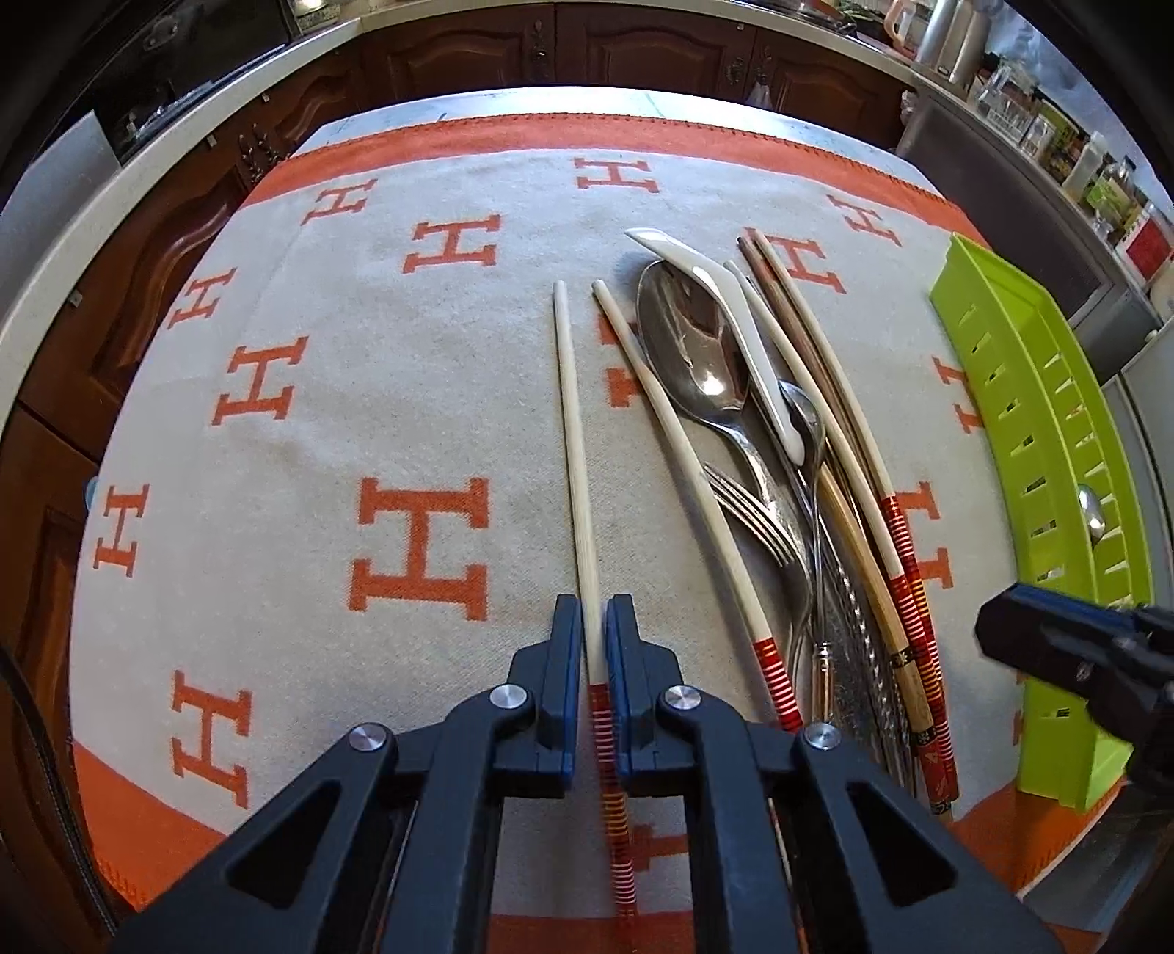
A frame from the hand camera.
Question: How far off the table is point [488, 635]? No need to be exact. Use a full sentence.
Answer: Point [488, 635] is 0 cm above the table.

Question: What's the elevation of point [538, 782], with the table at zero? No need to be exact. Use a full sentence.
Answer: Point [538, 782] is 5 cm above the table.

